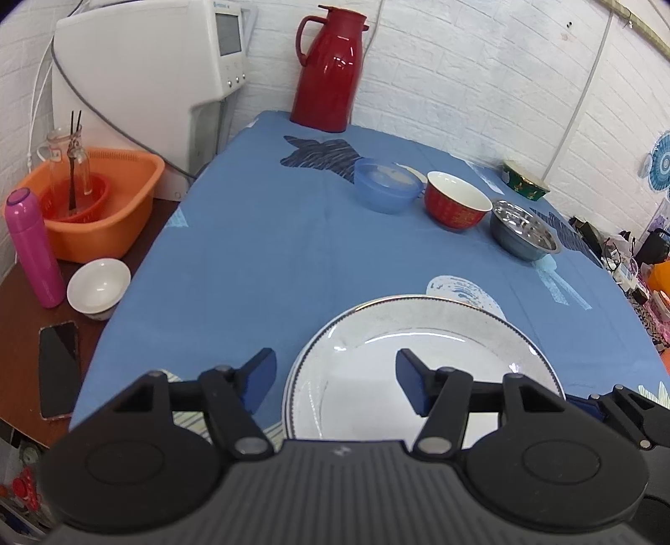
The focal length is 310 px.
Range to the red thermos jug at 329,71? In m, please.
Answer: 0.565 m
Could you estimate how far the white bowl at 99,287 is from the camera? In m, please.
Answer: 0.374 m
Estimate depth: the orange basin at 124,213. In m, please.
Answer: 0.384 m
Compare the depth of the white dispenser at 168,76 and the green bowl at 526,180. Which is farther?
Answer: the green bowl
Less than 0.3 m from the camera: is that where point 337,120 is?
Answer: no
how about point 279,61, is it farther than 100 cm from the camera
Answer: no
